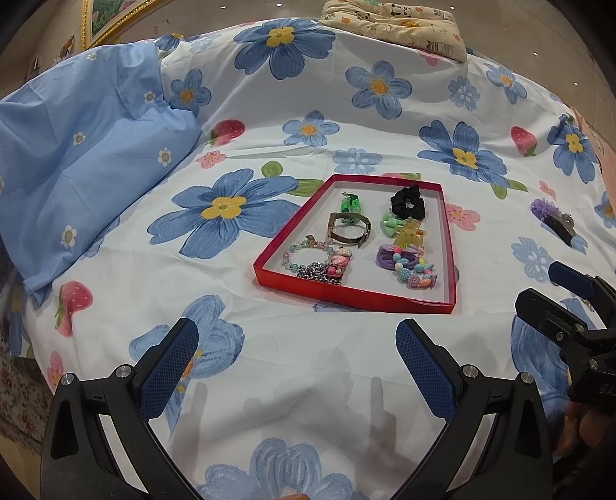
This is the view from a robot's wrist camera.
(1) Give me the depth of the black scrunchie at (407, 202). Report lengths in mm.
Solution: The camera is 363 mm from the black scrunchie at (407, 202).
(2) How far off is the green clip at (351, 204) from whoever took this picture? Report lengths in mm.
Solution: Roughly 379 mm from the viewpoint.
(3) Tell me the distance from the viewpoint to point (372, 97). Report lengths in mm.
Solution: Looks like 495 mm.
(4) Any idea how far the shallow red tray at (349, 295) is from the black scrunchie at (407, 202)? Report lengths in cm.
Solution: About 23.6 cm, straight-line.
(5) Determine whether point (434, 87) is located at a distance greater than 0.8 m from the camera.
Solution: no
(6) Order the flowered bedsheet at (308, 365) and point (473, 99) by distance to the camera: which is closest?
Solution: Going with the flowered bedsheet at (308, 365).
